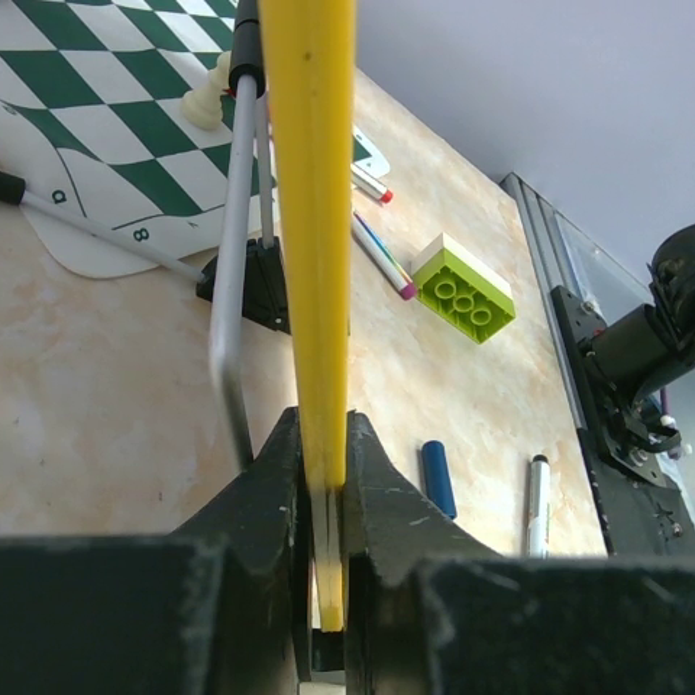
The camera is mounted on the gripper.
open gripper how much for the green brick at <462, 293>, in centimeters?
4.2 cm
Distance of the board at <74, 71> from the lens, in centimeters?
31.1 cm
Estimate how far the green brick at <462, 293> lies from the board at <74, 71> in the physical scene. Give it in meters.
0.254 m
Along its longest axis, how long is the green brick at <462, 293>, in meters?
0.072 m
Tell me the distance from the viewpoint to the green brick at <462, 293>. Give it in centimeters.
40.2 cm
